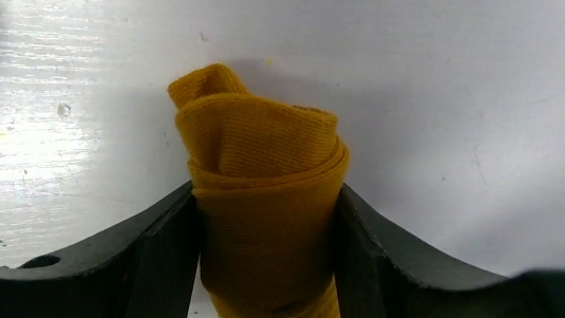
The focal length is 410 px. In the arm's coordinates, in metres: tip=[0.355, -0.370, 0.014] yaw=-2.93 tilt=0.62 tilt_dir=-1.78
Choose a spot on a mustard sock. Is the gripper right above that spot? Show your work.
Mustard sock: pixel (257, 136)
Spot straight below the gripper: (265, 188)
Gap right in the image: about -0.009 m
Gap up in the image: about 0.029 m
Image right, in the arm's axes = (cos(yaw), sin(yaw)) = (cos(-2.93), sin(-2.93)) = (-0.978, -0.210)
Image up, in the arm's axes = (-sin(yaw), cos(yaw)) = (0.210, -0.978)
Move = gap right * image right + gap up * image up = -0.009 * (-0.978, -0.210) + 0.029 * (0.210, -0.978) = (0.015, -0.026) m
New position = tip + move = (0.355, -0.370) + (0.015, -0.026) = (0.370, -0.396) m
Length of the move = sqrt(0.015^2 + (-0.026)^2) = 0.030 m
Lined up (within 0.02 m)? 0.030 >= 0.02, so no
